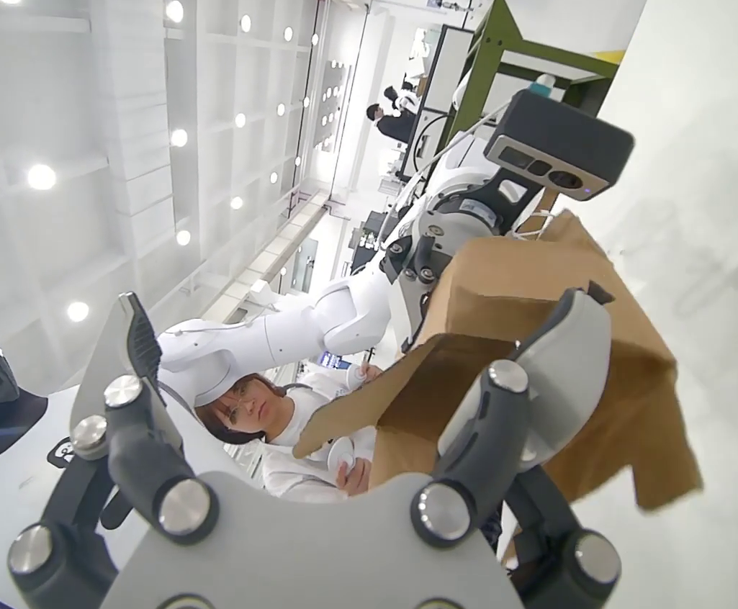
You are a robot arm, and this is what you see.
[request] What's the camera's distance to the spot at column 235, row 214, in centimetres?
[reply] ~594.4 cm
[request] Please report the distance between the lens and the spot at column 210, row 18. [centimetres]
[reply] ~410.0 cm
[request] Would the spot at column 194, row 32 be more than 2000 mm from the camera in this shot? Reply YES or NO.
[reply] YES
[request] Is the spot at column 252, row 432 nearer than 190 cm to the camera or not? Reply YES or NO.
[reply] YES
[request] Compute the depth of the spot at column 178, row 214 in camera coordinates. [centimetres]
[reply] ~489.8 cm
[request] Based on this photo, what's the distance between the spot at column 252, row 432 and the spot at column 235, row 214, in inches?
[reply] ~230.1 in
